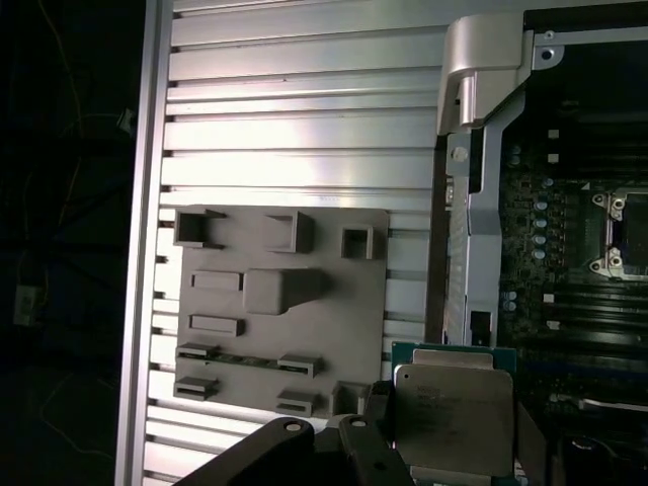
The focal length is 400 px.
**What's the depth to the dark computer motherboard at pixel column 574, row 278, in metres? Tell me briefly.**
Looks like 0.326 meters.

